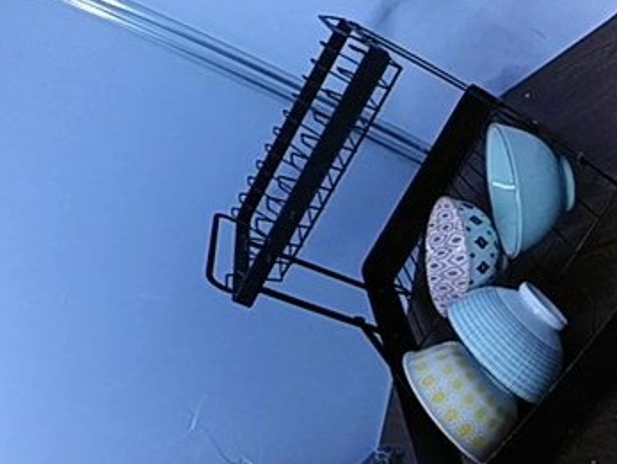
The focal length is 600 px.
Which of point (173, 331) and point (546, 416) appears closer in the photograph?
point (546, 416)

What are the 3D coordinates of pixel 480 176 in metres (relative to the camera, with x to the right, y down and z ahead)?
(0.200, -0.064, 0.681)

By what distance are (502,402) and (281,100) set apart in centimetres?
57.0

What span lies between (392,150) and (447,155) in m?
0.196

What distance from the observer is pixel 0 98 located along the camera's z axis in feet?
2.309

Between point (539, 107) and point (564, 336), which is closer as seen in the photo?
point (564, 336)

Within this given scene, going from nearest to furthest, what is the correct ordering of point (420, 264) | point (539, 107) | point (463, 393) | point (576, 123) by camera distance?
point (463, 393), point (576, 123), point (539, 107), point (420, 264)

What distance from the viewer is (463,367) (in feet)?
1.480

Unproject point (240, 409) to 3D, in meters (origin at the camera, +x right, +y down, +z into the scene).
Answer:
(-0.084, 0.218, 0.719)

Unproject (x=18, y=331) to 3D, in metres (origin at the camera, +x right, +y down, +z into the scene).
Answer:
(-0.336, 0.115, 0.640)

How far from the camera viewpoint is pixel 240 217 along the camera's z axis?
2.326ft

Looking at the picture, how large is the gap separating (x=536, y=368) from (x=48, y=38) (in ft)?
2.377

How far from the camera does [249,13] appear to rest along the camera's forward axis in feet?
2.492

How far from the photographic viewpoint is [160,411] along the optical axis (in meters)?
0.682

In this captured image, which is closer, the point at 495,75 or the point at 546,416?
the point at 546,416

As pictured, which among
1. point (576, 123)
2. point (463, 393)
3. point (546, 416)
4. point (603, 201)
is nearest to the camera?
point (546, 416)

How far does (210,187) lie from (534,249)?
1.401 ft

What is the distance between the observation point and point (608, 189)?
1.564 feet

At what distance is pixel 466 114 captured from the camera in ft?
2.277

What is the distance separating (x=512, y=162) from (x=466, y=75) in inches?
12.77

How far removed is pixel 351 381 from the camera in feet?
2.572

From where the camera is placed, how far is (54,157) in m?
0.714

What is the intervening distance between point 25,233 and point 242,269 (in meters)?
0.286
